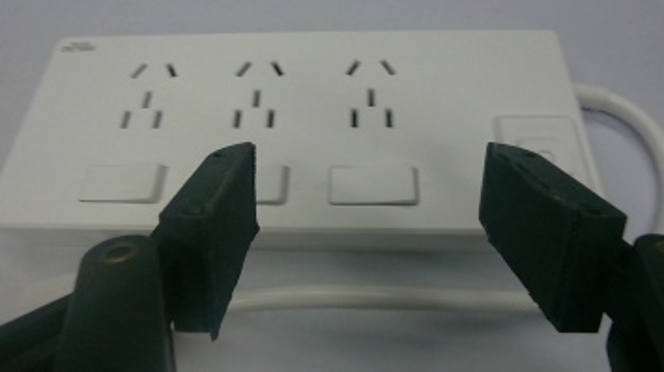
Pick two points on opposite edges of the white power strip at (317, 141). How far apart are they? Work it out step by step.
Actual size: about 21.2 cm
Opposite edges: (17, 141), (586, 141)
Size in the image = 586 - 17 = 569 px
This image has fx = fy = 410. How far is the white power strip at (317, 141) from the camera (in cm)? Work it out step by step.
Distance = focal length * actual size / size in the image = 410 * 21.2 / 569 = 15.3 cm
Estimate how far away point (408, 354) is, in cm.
13.7
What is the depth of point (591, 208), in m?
0.07
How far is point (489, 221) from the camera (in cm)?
9.5
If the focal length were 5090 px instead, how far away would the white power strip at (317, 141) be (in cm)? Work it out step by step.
Distance = focal length * actual size / size in the image = 5090 * 21.2 / 569 = 189.6 cm
